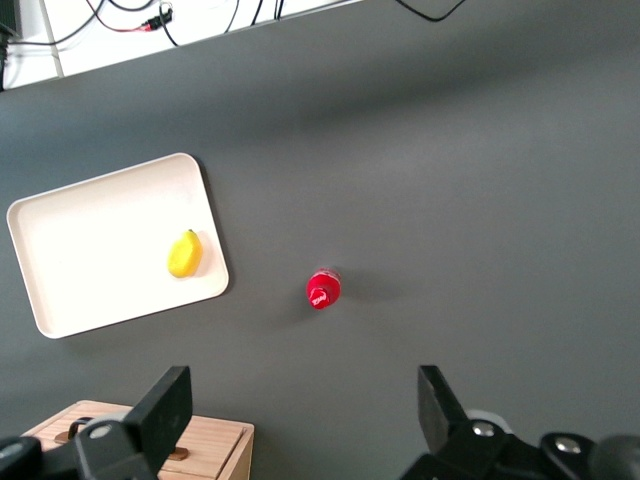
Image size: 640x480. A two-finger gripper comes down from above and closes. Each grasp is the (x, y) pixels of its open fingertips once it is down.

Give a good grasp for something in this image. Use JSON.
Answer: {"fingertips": [[166, 250], [208, 256]]}

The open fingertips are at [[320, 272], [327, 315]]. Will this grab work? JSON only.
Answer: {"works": true}

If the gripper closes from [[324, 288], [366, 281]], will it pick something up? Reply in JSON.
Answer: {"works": false, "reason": "finger_hits_object"}

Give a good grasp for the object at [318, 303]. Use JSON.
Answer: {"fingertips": [[303, 284], [340, 296]]}

